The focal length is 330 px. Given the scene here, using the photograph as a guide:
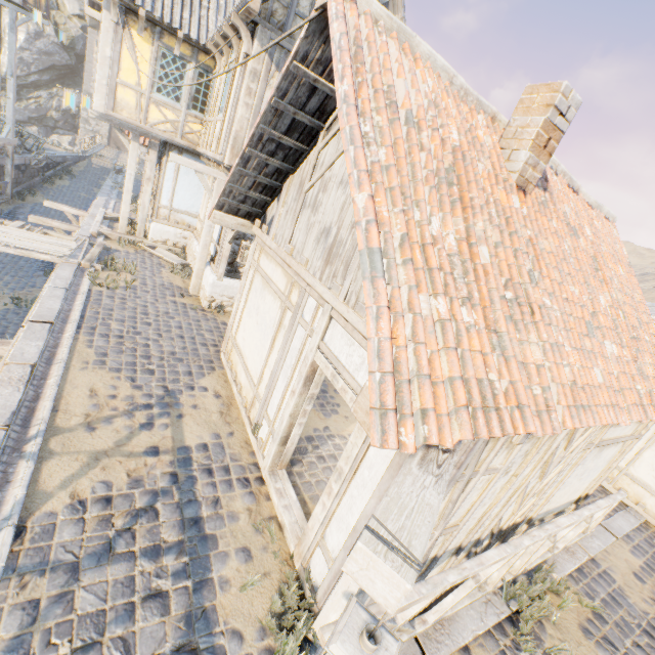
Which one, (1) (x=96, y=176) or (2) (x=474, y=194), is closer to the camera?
(2) (x=474, y=194)

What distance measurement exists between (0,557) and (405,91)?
5.98 meters

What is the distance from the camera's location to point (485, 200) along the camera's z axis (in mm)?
3781

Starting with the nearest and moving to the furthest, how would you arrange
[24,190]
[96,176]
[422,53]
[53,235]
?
[422,53] → [53,235] → [24,190] → [96,176]

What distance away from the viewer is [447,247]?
2.94 m

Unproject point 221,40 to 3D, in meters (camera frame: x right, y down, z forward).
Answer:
(-2.86, -7.75, 8.84)

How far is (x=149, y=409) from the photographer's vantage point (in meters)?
5.47

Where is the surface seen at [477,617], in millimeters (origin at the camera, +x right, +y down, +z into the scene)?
(1947, 3769, 4254)

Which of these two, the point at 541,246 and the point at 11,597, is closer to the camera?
the point at 11,597

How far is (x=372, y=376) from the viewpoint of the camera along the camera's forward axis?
2051mm

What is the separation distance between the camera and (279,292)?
5.48 metres

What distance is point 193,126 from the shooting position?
11398 mm

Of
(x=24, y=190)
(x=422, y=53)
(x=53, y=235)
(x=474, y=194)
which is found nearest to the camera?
(x=474, y=194)

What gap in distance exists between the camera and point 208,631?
10.5 ft

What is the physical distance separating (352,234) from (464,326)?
1770mm

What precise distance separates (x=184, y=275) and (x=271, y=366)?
7398 millimetres

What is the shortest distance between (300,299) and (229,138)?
600 centimetres

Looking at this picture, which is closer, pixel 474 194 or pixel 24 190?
pixel 474 194

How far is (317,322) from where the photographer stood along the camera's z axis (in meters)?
4.30

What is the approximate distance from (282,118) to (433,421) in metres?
4.42

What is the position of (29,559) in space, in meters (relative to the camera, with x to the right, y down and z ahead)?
(-2.92, 2.27, 3.21)

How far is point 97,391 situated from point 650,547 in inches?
456

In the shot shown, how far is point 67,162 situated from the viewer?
84.2ft
